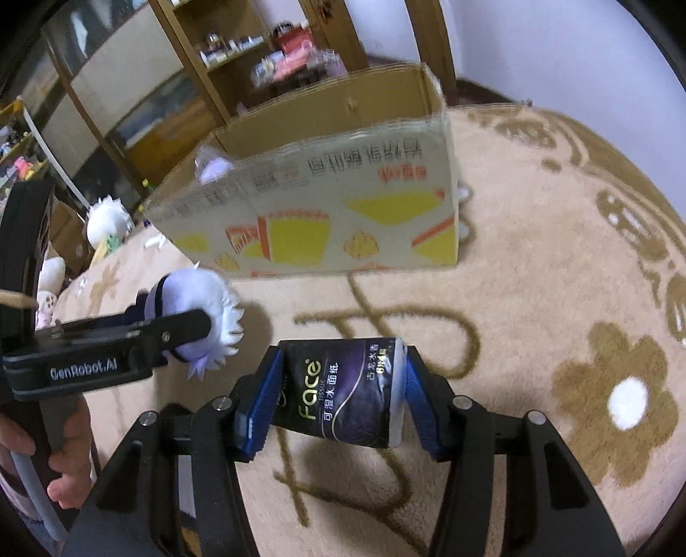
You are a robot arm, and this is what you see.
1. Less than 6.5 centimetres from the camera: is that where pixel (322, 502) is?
no
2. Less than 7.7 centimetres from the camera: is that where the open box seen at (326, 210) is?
no
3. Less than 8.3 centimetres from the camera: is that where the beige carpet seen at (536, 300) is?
no
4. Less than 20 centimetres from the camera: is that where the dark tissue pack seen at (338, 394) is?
yes
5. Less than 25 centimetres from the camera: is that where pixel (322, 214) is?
yes
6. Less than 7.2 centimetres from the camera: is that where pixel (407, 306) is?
no
